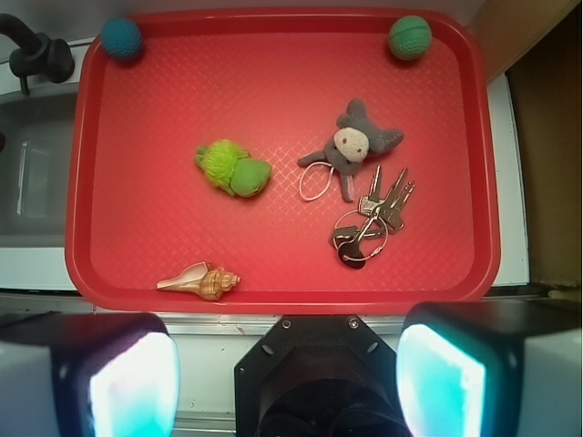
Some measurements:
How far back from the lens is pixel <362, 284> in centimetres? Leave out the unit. 28.6
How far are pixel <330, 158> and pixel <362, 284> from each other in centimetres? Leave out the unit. 12.2
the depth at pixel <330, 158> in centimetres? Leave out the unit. 27.0
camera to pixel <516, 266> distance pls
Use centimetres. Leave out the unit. 28.9
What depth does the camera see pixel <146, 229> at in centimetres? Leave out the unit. 29.5
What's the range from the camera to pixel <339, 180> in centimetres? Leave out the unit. 29.4
